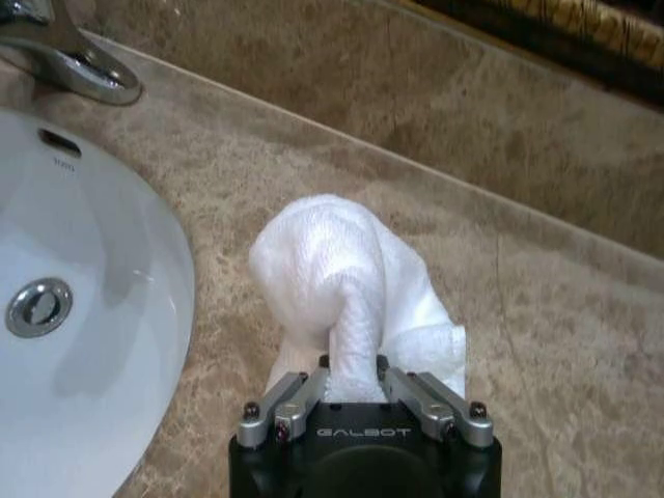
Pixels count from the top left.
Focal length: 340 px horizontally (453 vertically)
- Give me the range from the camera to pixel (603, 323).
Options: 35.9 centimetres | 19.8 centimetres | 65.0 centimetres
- 35.9 centimetres
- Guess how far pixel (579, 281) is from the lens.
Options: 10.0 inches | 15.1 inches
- 15.1 inches
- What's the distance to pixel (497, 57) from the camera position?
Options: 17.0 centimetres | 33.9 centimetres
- 33.9 centimetres
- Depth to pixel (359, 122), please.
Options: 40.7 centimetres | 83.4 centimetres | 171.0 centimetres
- 40.7 centimetres
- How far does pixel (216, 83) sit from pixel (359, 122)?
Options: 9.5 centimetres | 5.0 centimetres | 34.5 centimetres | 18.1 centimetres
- 18.1 centimetres
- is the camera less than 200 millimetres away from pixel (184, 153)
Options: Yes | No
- No
